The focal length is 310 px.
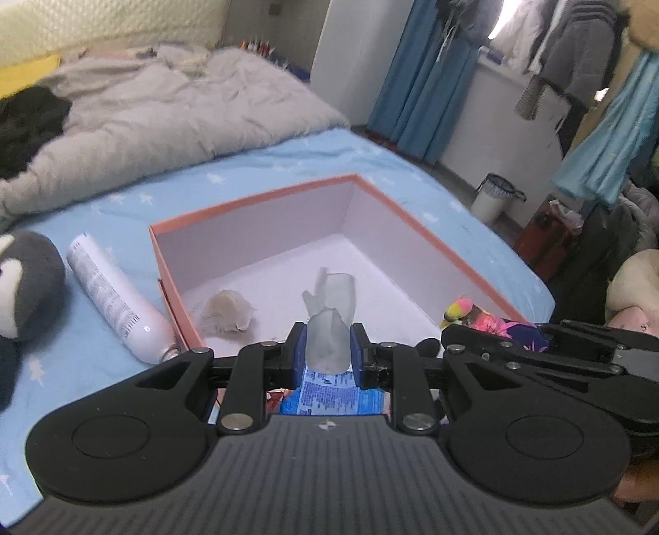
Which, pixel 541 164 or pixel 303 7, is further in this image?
pixel 541 164

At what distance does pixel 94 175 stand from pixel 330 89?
1.720 metres

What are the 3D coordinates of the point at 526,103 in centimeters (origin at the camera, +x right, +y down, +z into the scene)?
(93.5, -73.2, 109.8)

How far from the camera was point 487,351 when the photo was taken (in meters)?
0.142

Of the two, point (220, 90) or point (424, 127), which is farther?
point (424, 127)

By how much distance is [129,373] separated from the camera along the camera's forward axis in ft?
0.896

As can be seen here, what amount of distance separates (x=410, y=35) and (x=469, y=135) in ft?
2.773

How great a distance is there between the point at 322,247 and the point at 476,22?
3.844 feet

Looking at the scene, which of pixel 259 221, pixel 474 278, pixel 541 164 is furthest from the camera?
pixel 541 164

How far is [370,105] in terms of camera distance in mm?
2148

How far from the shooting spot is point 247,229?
377mm

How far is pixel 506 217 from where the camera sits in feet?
6.194

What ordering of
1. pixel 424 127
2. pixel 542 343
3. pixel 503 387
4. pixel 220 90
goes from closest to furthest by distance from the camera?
1. pixel 503 387
2. pixel 542 343
3. pixel 220 90
4. pixel 424 127

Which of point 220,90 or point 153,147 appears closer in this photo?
point 153,147

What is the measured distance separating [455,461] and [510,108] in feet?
7.238

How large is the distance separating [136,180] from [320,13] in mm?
1547

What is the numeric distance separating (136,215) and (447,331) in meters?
0.475

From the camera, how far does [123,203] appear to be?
1.435ft

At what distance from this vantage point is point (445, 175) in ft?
7.024

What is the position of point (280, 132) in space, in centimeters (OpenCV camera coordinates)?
(-11.4, -29.9, 68.3)

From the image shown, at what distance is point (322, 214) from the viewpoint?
1.501 ft

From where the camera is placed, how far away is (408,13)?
1605 millimetres

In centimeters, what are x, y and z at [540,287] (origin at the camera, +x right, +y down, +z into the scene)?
(48.1, 6.6, 57.7)
